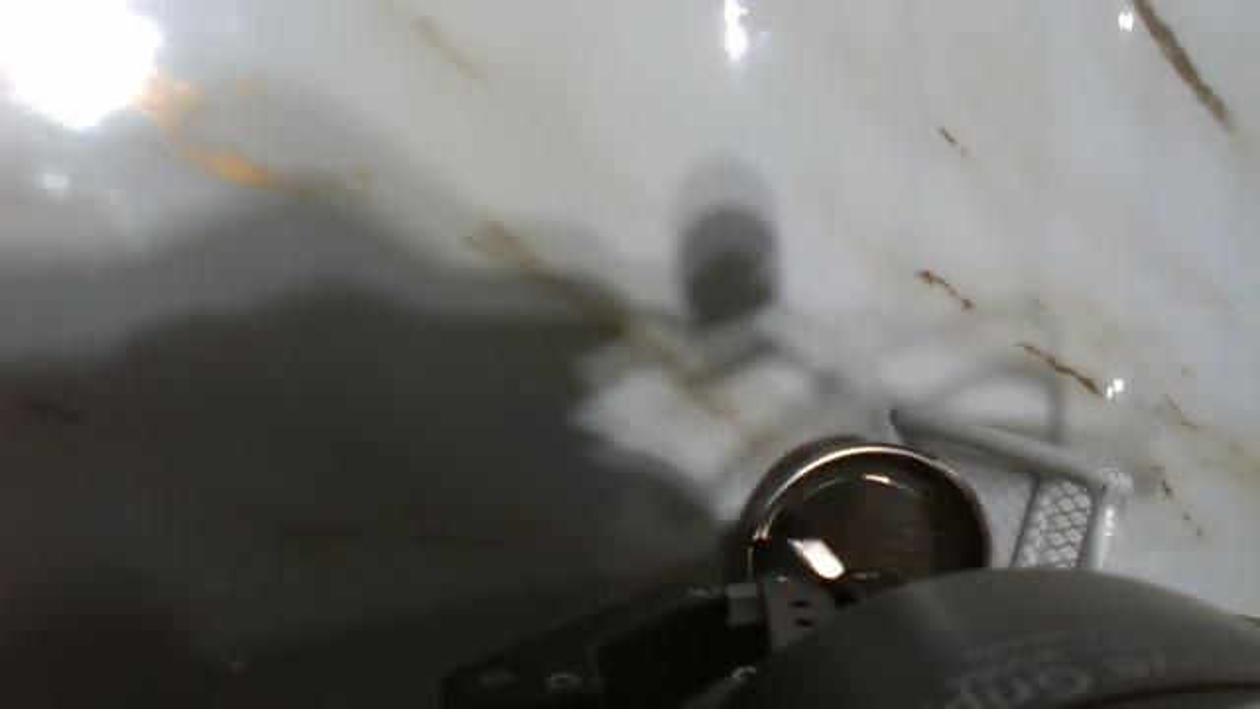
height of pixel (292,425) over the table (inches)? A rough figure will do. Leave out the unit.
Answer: 0
